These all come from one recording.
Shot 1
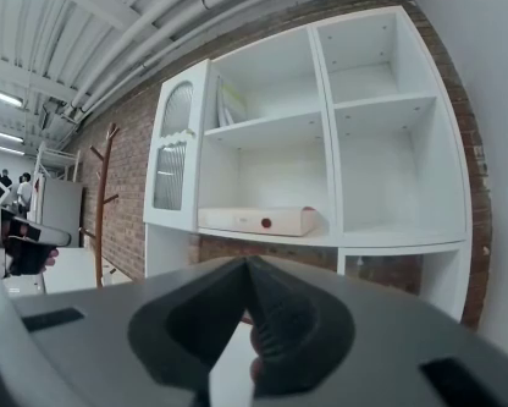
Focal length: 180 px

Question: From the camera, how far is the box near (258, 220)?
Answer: 0.474 m

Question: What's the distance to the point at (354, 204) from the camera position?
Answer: 0.588 m

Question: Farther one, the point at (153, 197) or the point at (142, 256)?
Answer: the point at (142, 256)

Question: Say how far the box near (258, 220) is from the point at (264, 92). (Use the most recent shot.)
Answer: 0.609 m

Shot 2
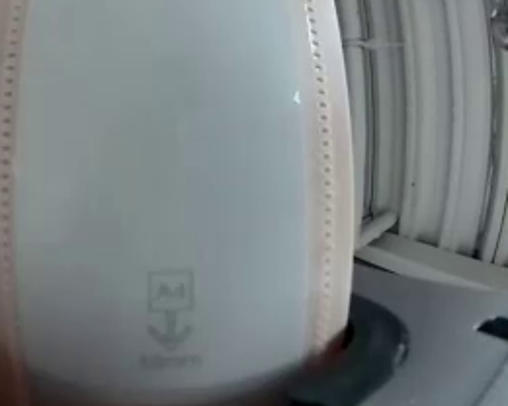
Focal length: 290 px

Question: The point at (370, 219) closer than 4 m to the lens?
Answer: yes

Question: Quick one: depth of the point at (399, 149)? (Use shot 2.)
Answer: 1.736 m

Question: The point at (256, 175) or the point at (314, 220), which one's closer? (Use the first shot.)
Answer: the point at (314, 220)

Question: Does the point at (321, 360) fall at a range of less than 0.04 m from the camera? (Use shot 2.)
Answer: no

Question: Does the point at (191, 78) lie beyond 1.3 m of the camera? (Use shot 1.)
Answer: no

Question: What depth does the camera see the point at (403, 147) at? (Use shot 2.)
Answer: 1.718 m

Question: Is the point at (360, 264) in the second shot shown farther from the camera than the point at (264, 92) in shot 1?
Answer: yes

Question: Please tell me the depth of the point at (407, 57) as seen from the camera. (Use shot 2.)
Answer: 1.458 m

